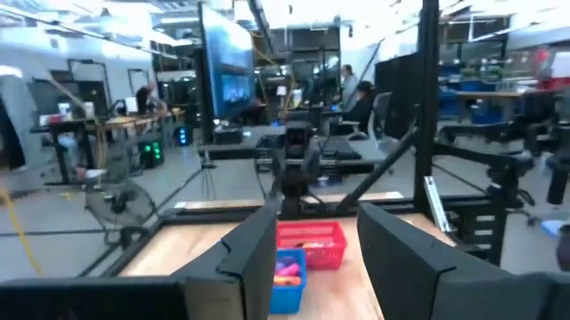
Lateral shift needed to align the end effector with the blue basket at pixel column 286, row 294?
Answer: left by 1.3 centimeters
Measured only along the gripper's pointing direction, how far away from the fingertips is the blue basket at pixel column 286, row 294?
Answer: ~24.5 centimeters
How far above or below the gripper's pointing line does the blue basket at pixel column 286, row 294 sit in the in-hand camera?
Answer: down by 28.2 centimeters
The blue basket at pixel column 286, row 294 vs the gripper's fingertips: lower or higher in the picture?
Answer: lower
